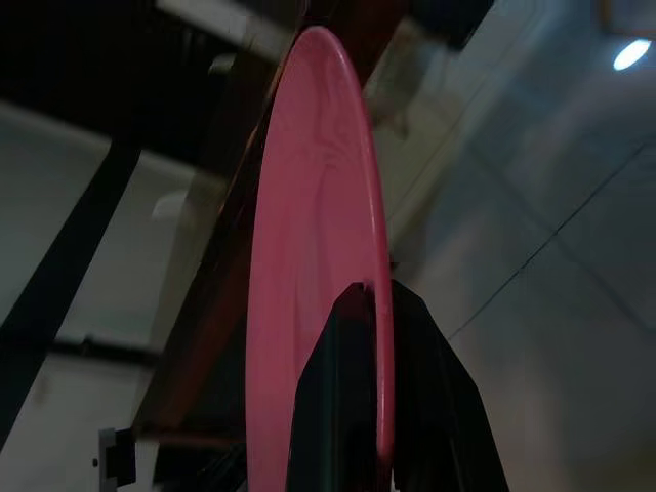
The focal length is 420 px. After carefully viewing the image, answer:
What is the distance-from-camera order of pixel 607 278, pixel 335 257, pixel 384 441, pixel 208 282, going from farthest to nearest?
pixel 607 278 > pixel 208 282 > pixel 335 257 > pixel 384 441

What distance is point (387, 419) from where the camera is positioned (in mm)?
66

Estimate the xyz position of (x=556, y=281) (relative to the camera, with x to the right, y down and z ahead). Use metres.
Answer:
(0.483, 0.087, 0.877)

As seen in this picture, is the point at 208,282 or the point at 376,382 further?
the point at 208,282

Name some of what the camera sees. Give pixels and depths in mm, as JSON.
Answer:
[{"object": "plate", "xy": [317, 256], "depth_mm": 167}]

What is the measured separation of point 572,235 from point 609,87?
33.7 centimetres

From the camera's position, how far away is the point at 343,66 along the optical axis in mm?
98

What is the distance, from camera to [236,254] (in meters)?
0.451

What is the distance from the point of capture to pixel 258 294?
0.233 metres

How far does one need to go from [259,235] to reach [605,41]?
1.080 metres

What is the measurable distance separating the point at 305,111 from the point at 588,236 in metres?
0.877

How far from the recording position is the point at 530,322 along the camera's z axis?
897mm

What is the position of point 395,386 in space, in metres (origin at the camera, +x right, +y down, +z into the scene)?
(0.012, 0.026, 0.072)

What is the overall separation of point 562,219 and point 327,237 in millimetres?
916

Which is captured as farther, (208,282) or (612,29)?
(612,29)

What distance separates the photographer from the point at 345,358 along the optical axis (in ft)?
0.238

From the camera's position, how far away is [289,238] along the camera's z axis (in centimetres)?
20.1

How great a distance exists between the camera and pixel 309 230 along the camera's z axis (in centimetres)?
17.7
